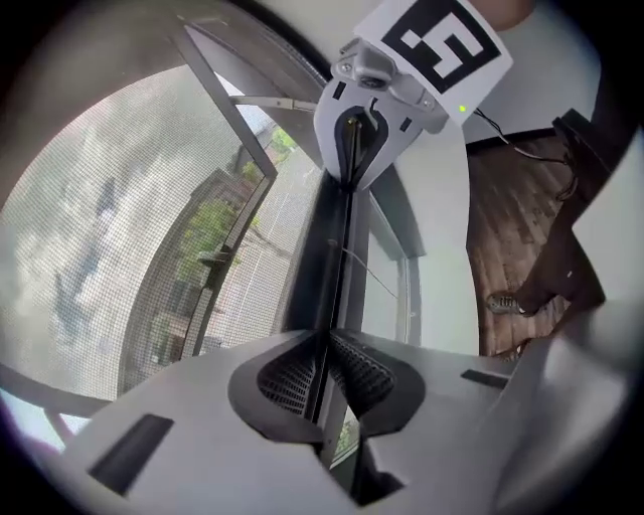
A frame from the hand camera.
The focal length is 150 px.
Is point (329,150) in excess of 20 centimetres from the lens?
Nope
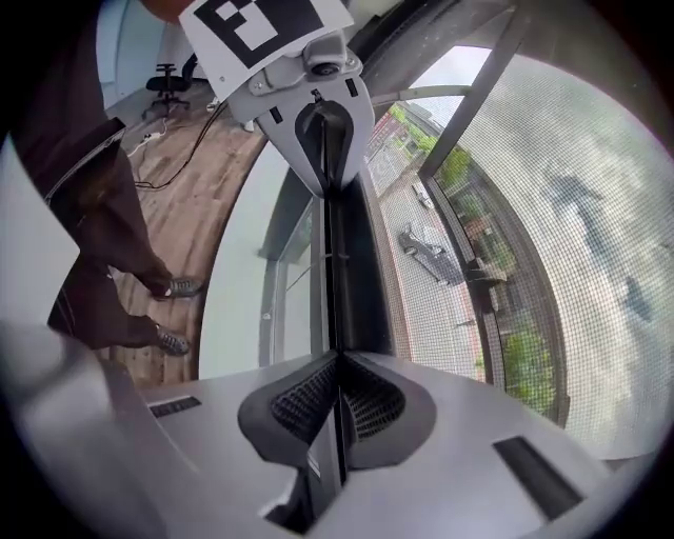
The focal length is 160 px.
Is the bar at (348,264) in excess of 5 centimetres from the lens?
Yep
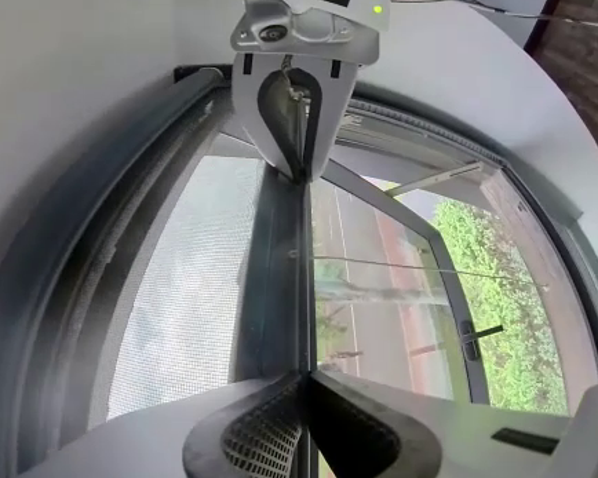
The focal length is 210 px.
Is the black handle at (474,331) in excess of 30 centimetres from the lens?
Yep
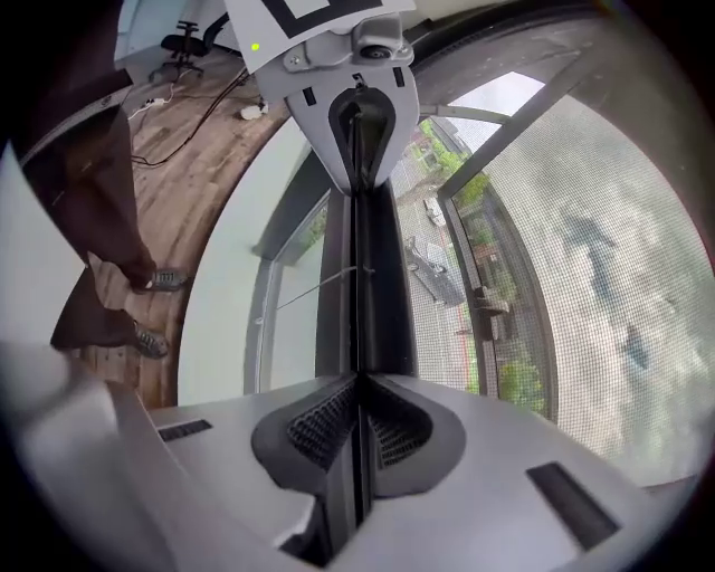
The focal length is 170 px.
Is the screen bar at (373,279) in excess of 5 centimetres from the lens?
Yep
